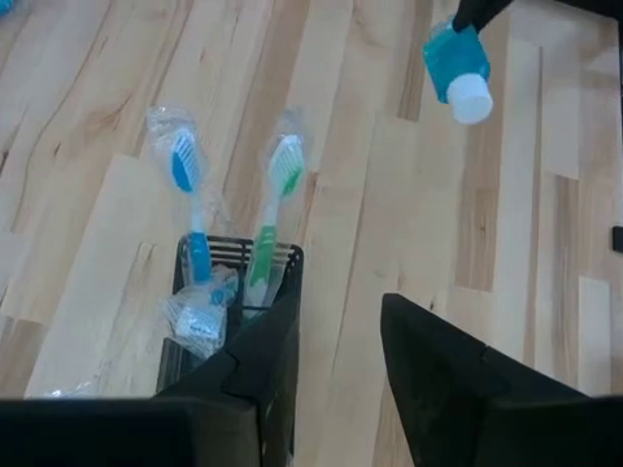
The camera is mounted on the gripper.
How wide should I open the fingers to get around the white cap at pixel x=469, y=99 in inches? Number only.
0.9
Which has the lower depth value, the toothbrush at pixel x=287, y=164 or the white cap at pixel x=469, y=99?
toothbrush
